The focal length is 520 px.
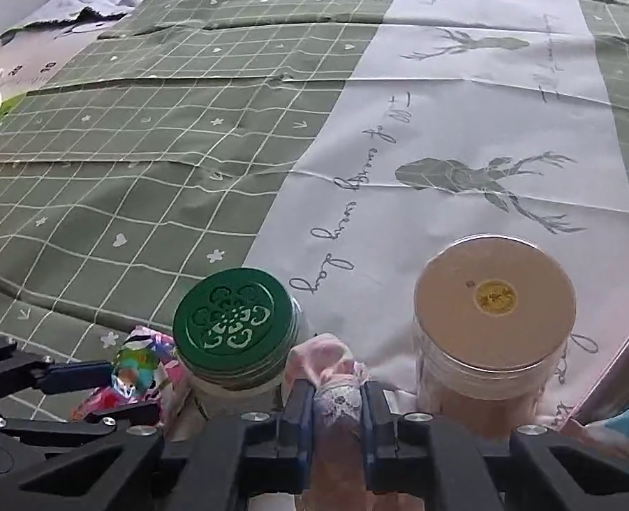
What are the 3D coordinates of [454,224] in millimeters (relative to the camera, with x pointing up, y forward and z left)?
(24, 388, -106)

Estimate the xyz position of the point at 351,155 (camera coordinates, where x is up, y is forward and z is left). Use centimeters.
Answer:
(9.2, 46.9, -3.3)

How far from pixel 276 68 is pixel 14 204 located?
0.355 meters

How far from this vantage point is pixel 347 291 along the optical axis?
361 mm

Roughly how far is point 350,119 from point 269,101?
10.7cm

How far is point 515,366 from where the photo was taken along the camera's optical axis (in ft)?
0.649

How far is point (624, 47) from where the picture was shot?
1.891 feet

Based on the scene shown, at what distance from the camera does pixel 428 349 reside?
0.724ft

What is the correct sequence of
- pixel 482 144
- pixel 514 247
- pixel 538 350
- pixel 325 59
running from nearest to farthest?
pixel 538 350
pixel 514 247
pixel 482 144
pixel 325 59

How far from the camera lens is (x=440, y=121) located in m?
0.491

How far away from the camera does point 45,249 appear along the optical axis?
0.431 m

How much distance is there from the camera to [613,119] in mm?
462

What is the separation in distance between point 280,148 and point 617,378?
14.58 inches

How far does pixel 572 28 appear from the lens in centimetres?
62.6

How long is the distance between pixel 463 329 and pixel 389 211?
20.8cm

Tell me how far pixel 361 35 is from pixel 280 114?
21.9cm

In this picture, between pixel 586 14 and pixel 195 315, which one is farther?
pixel 586 14

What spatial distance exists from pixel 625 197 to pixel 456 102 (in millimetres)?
204

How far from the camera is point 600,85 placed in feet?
1.673

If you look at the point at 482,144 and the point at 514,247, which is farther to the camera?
the point at 482,144

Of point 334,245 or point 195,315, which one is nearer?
point 195,315

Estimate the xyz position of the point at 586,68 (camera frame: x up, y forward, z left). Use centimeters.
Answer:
(23.1, 54.2, -32.8)

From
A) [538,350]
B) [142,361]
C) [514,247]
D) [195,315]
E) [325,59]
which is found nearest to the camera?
[538,350]
